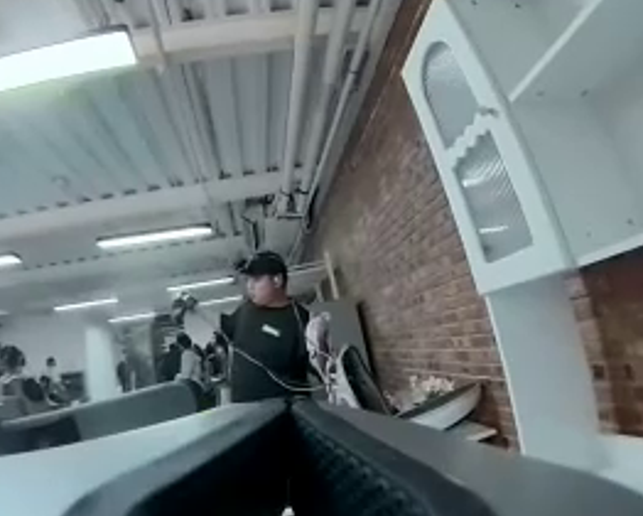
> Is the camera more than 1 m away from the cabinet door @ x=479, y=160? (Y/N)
N
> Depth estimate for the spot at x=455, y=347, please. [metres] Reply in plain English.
1.62 m, roughly.
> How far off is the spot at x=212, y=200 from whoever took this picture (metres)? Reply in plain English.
Looks like 3.44 m.
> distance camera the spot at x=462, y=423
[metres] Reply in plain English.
I'd estimate 1.46 m.
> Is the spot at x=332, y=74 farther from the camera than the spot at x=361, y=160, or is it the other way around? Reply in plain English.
The spot at x=361, y=160 is more distant.
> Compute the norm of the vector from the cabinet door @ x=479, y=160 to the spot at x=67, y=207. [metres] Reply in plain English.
My estimate is 3.72 m.
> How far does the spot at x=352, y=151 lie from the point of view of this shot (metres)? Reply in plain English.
Its depth is about 2.49 m.
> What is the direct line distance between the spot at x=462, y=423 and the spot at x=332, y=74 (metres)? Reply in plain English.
Somewhere around 1.74 m.
